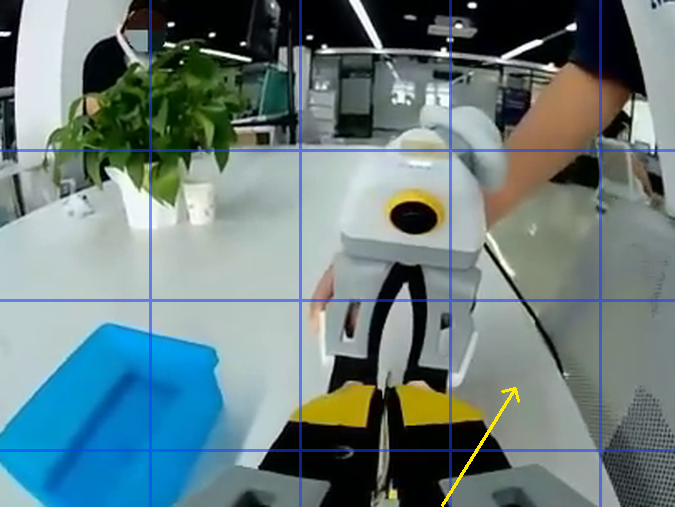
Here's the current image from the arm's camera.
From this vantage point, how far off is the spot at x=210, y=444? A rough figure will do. 21 cm
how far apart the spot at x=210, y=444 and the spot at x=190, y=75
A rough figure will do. 59 cm
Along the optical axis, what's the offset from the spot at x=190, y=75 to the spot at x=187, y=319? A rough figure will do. -19 cm
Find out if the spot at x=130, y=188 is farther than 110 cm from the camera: no
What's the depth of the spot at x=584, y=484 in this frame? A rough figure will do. 15 cm
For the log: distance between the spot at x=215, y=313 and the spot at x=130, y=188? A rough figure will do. 37 cm
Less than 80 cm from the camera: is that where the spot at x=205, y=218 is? yes
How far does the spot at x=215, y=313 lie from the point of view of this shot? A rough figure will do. 37 cm
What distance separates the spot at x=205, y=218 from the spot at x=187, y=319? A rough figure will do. 32 cm
